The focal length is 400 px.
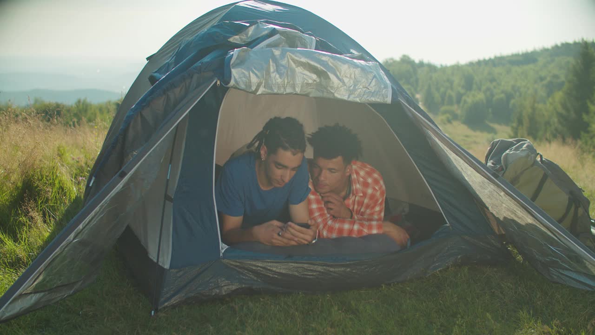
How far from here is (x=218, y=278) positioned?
2.25 meters

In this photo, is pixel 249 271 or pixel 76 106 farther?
pixel 76 106

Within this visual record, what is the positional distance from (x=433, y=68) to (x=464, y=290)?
8221cm

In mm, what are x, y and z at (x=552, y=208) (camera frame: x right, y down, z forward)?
(1833, 296, 2871)

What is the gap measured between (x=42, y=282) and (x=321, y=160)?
178 cm

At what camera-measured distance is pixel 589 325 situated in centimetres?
209

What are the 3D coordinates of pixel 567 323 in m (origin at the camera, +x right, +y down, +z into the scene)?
(1.45, 0.84, 2.15)

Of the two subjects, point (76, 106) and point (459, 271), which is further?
point (76, 106)

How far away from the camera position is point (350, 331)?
6.82ft

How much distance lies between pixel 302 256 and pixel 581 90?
2378 centimetres

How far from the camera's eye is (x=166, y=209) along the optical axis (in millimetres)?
2385

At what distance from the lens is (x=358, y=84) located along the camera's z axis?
83.7 inches

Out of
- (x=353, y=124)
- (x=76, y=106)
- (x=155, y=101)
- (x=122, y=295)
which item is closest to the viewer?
(x=155, y=101)

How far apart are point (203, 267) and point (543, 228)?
1.87 metres

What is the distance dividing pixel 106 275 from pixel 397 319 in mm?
1814

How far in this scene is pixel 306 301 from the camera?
232 cm

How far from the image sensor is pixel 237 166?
2.51m

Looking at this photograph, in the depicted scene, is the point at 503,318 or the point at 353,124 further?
the point at 353,124

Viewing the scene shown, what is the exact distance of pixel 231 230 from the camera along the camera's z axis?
8.05 ft

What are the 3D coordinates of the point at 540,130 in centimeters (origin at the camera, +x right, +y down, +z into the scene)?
(1866, -284, 3062)

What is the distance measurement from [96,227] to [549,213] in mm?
2936

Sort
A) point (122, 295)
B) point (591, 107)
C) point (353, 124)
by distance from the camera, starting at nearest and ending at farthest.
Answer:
point (122, 295)
point (353, 124)
point (591, 107)

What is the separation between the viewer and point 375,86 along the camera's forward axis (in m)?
2.14
